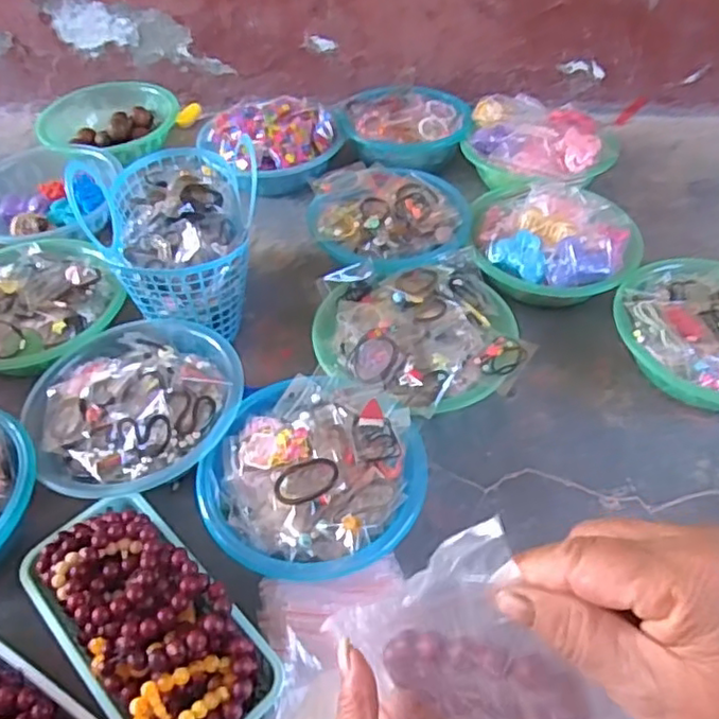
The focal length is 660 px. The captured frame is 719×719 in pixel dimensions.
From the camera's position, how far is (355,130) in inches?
42.13

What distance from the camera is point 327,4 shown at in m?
1.123

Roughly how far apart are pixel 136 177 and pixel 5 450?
38.8cm

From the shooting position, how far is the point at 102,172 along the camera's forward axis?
40.96 inches

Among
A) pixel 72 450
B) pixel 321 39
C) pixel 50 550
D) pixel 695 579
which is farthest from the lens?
pixel 321 39

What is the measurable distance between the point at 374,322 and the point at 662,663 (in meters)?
0.591

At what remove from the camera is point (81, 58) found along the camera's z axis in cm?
120.7

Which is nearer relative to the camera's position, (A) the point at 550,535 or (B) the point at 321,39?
(A) the point at 550,535

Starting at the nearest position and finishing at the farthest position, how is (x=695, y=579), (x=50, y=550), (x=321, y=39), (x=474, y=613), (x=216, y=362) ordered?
(x=695, y=579)
(x=474, y=613)
(x=50, y=550)
(x=216, y=362)
(x=321, y=39)

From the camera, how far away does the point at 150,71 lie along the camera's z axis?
1.239 metres

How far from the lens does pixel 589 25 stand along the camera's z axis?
1136 mm

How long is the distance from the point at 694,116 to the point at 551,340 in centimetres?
65.3

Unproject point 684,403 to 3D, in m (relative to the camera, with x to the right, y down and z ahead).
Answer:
(0.394, 0.053, 0.805)

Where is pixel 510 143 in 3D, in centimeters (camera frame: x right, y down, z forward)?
(23.1, -33.0, 101.6)

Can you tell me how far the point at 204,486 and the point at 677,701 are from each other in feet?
1.653

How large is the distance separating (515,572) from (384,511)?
16.06 inches

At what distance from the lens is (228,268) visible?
761 mm

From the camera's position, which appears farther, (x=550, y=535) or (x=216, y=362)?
(x=216, y=362)

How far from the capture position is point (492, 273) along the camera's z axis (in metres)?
0.865

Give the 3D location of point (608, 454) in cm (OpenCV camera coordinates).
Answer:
(28.0, 10.7, 74.9)

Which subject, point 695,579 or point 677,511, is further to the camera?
point 677,511

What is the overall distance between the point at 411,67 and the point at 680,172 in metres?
0.501

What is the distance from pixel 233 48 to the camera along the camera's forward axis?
1.185 meters
